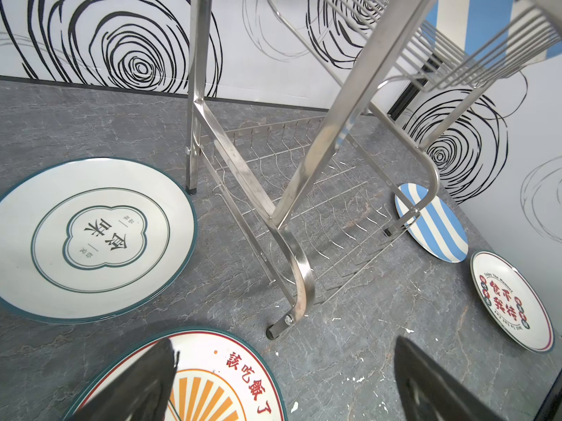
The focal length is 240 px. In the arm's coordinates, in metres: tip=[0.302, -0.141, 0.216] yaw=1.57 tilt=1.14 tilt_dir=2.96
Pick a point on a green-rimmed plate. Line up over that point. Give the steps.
Green-rimmed plate: at (226, 388)
Spot straight below the gripper: (214, 383)
Error right in the picture ≈ 0.013 m
Error up in the picture ≈ -0.004 m
Picture right, in the arm's axes = (cos(yaw), sin(yaw)) = (cos(1.57), sin(1.57)) = (0.001, 1.000)
Picture up, in the arm's axes = (-sin(yaw), cos(yaw)) = (-1.000, 0.001)
Move = error right × picture right + error up × picture up = 0.013 × (0.001, 1.000) + (-0.004) × (-1.000, 0.001) = (0.004, 0.013) m
New position = tip + move = (0.302, -0.141) + (0.004, 0.013) = (0.306, -0.128) m
Length of the move = √(0.004² + 0.013²) = 0.014 m
Lined up already (within 0.02 m)? 0.014 < 0.02, so yes
